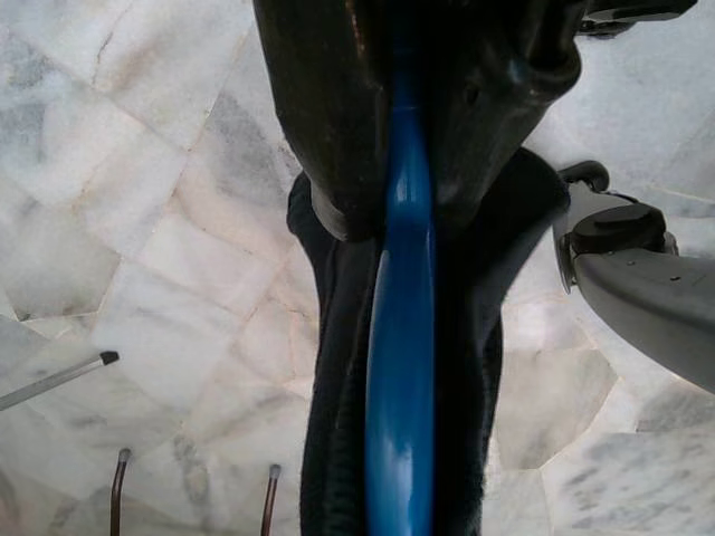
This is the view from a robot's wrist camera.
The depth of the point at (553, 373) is 88.4 centimeters.
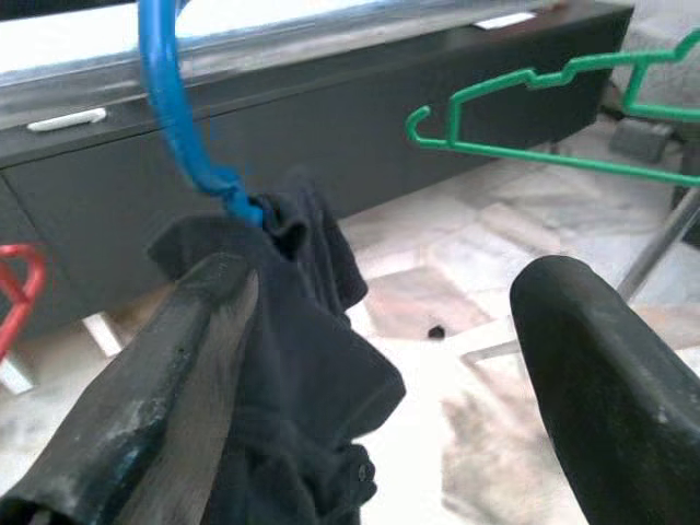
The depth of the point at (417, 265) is 116.5 centimeters.
